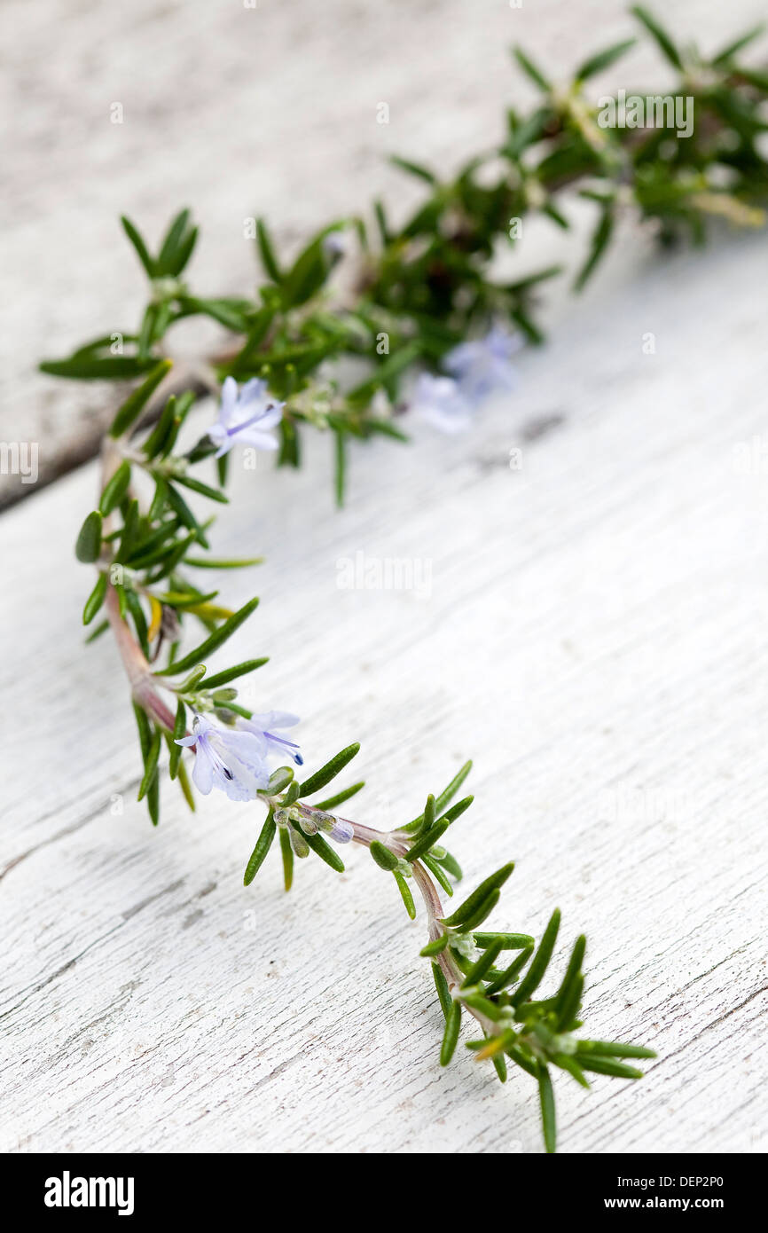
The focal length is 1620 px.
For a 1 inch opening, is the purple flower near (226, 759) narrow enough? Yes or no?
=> Yes.
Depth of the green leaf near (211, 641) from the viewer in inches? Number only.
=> 11.0
